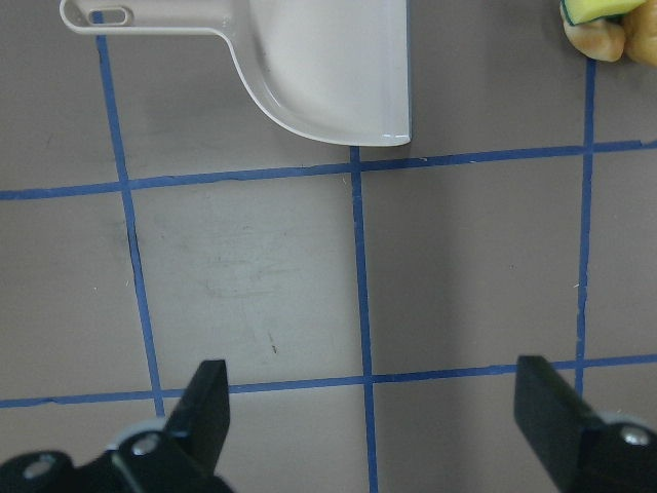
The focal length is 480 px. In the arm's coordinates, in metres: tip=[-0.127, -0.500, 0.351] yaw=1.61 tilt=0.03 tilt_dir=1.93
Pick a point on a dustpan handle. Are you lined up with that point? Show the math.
Dustpan handle: pixel (76, 17)
Going straight down, the gripper lands at: (347, 215)
Error right in the picture ≈ -0.215 m
Error up in the picture ≈ 0.176 m
Picture right, in the arm's axes = (cos(yaw), sin(yaw)) = (cos(1.61), sin(1.61)) = (-0.039, 0.999)
Picture up, in the arm's axes = (-sin(yaw), cos(yaw)) = (-0.999, -0.039)
Move = error right × picture right + error up × picture up = -0.215 × (-0.039, 0.999) + 0.176 × (-0.999, -0.039) = (-0.167, -0.222) m
New position = tip + move = (-0.127, -0.500) + (-0.167, -0.222) = (-0.294, -0.722) m
Distance to move = √((-0.167)² + (-0.222)²) = 0.278 m
Lined up (within 0.02 m)? 0.278 ≥ 0.02, so no
